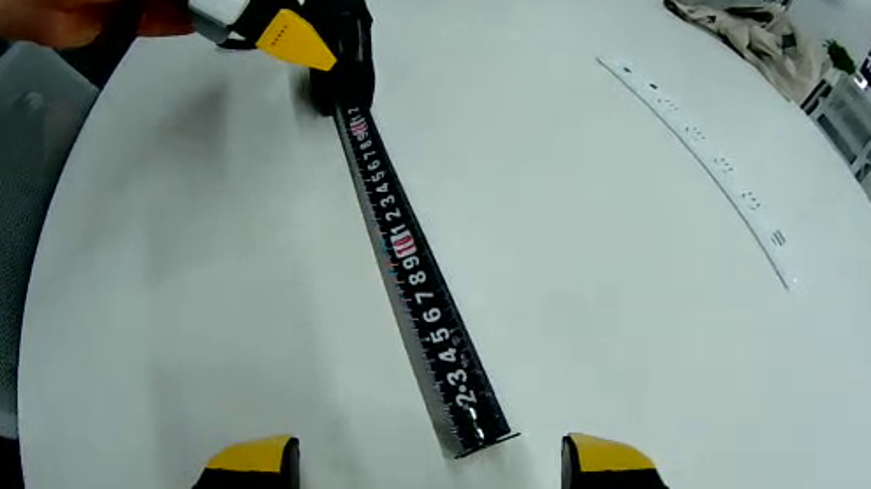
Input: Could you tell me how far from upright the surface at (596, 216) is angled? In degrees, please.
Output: Approx. 90 deg
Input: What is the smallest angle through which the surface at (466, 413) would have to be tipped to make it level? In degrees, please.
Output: Approx. 11 deg
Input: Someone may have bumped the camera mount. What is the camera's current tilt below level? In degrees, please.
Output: Approx. 57 deg
